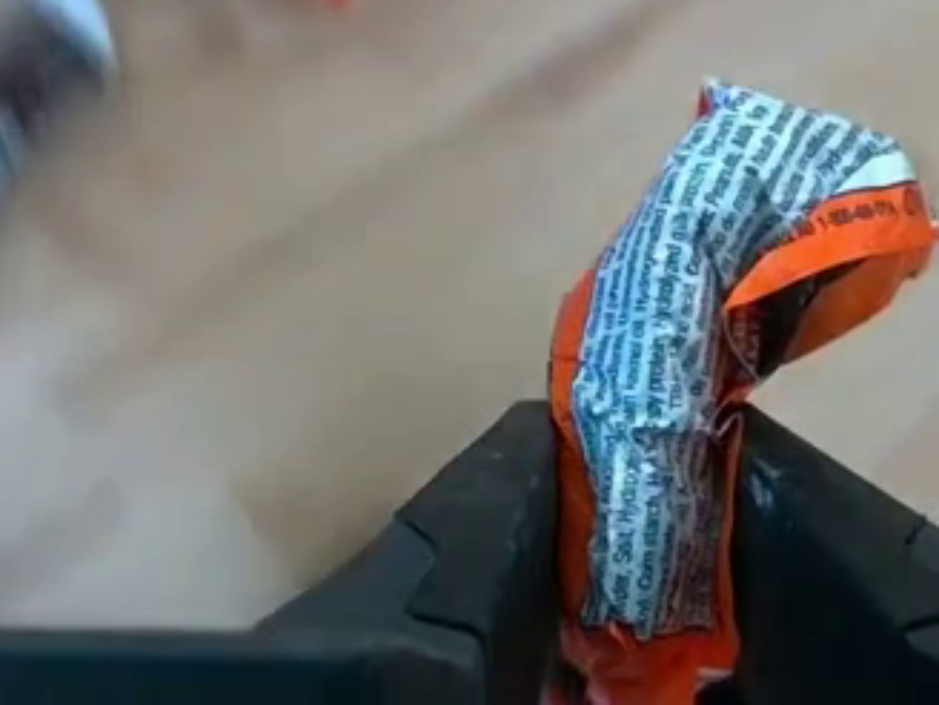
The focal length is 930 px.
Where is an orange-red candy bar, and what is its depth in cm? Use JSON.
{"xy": [694, 396], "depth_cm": 8.9}
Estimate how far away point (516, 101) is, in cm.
28.1
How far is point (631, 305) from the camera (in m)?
0.09
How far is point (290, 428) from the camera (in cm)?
27.0
